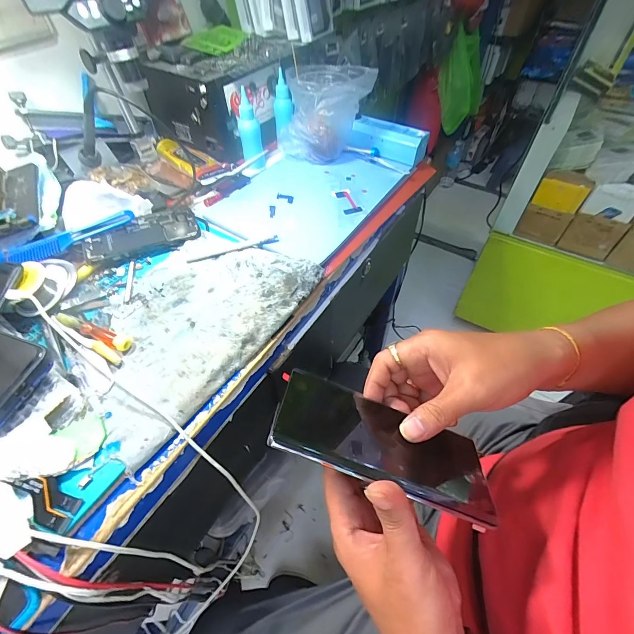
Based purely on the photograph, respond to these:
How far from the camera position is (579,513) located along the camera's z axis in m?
0.250

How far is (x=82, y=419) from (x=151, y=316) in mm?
127

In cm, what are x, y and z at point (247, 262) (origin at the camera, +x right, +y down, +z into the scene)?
(-9.1, -7.2, 44.0)

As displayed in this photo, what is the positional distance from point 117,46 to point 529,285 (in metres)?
1.238

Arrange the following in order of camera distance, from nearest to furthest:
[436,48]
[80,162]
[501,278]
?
[80,162], [501,278], [436,48]

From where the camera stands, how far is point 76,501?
0.272m

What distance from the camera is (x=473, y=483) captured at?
238mm

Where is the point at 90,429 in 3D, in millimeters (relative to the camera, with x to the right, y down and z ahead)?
(-206, 102, 305)

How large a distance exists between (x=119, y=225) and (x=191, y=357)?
9.64 inches

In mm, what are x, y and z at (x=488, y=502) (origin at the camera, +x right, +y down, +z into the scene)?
(116, 125, 226)

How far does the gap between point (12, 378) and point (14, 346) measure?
0.106 feet

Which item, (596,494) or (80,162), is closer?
(596,494)

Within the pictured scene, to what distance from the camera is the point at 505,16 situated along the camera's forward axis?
2.038m

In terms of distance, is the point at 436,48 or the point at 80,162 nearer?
the point at 80,162

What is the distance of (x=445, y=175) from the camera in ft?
6.693

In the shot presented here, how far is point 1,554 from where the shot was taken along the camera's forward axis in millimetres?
246

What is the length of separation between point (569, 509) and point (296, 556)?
0.840 m

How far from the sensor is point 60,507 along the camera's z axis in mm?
268

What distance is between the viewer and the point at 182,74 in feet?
1.714

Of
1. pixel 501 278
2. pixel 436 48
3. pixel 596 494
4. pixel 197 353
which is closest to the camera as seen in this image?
pixel 596 494

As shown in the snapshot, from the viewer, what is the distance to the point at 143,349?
14.29 inches

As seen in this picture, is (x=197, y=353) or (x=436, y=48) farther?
(x=436, y=48)

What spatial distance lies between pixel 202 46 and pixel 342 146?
29.0cm
